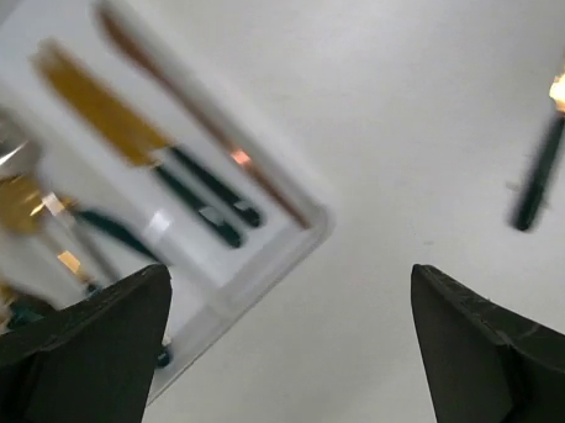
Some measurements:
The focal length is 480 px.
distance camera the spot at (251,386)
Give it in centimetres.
Somewhere near 37.6 cm.

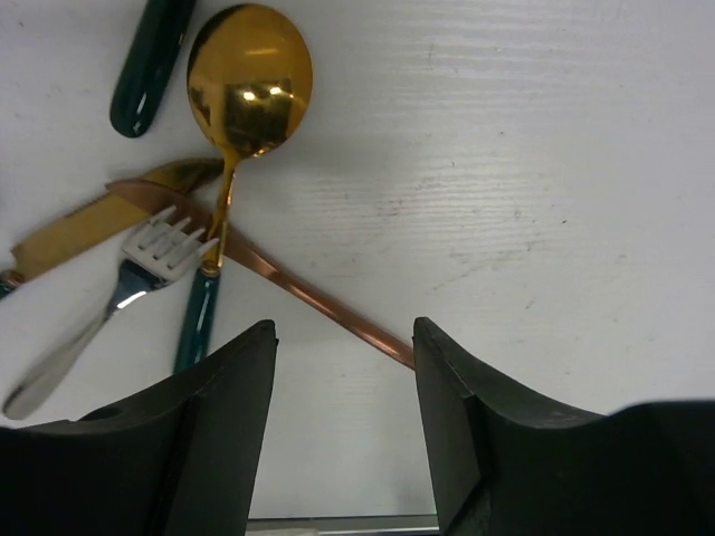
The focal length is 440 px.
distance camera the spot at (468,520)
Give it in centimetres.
Somewhere near 7.6 cm.

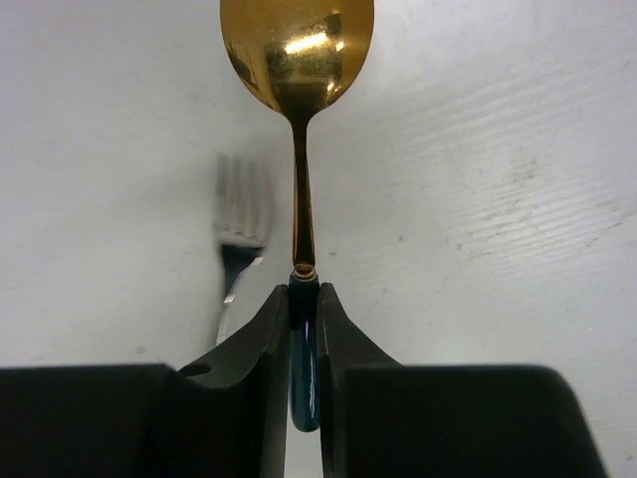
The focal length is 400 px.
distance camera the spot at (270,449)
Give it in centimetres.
Somewhere near 6.4 cm.

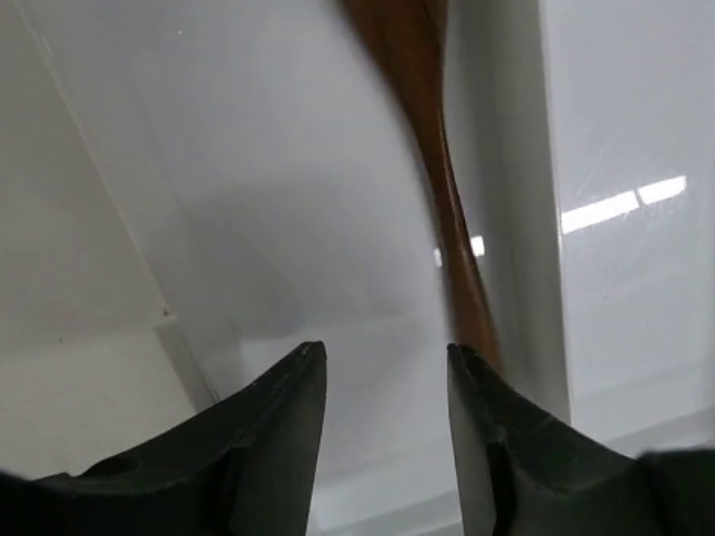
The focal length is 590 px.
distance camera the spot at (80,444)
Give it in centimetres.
Somewhere near 17.0 cm.

